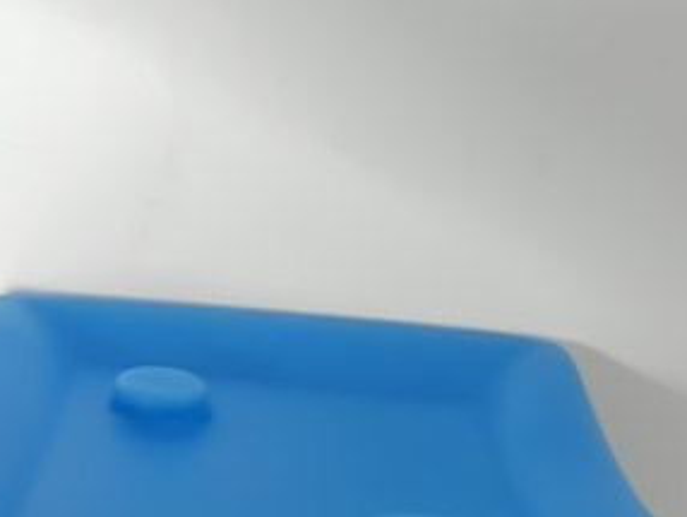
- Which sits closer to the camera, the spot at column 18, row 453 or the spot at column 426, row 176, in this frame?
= spot at column 18, row 453
